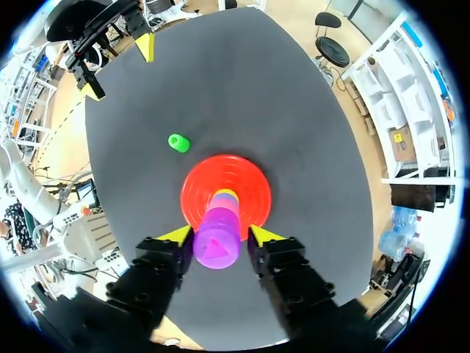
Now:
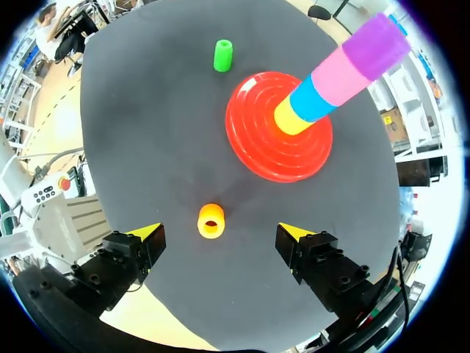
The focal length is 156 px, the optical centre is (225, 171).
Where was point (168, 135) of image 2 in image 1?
[149, 203]
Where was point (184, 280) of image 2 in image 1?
hidden
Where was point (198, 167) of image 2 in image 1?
[167, 226]
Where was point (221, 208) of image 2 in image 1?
hidden
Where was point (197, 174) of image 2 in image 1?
[166, 230]
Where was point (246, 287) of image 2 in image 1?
[198, 296]
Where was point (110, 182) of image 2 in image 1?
[118, 223]
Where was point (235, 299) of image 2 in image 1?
[192, 301]
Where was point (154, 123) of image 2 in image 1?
[140, 193]
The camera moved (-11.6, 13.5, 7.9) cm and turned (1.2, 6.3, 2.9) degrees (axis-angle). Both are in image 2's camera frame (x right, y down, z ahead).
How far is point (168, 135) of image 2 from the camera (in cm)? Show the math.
Same point in image 1: (149, 203)
Lens distortion: too large to triangulate
Estimated depth ≈ 20.3 cm
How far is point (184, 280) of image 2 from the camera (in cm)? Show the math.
Same point in image 1: hidden, so can't triangulate
Estimated depth ≈ 19.3 cm
